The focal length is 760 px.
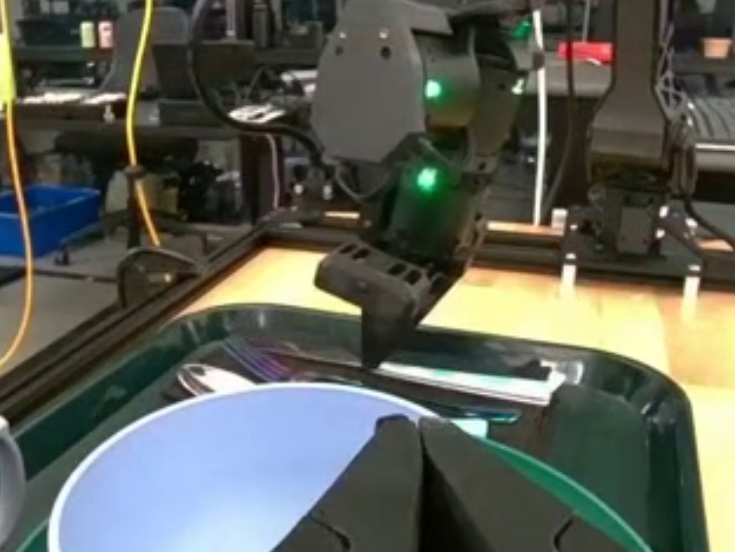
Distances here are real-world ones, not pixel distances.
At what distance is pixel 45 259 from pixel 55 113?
1.018m

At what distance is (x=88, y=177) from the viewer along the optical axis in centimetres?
341.0

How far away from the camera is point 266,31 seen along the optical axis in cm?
321.9

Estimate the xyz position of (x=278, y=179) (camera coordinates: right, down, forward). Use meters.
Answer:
(-0.263, -0.278, 2.222)

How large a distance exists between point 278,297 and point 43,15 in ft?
11.592

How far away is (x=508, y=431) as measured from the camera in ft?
1.478

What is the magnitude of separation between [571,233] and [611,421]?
0.332m

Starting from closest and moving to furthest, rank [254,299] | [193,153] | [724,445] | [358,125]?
[358,125], [724,445], [254,299], [193,153]

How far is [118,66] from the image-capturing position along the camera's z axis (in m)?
2.407

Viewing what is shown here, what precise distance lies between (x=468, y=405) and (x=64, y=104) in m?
1.855

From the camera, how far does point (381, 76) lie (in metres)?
0.370

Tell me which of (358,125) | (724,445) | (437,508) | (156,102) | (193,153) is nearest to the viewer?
(437,508)

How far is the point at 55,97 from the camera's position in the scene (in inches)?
82.78

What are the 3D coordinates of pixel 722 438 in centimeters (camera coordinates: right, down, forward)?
(21.5, 9.9, 46.7)

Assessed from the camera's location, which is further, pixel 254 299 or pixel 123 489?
pixel 254 299

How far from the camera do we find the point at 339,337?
22.46 inches

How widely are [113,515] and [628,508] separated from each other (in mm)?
260

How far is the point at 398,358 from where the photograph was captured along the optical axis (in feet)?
1.773

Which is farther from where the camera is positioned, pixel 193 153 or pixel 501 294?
pixel 193 153

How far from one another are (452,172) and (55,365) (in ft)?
0.955

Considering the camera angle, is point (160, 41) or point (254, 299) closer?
point (254, 299)

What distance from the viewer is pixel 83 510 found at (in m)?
0.257

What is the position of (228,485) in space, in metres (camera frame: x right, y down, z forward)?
(-0.059, 0.089, 0.315)
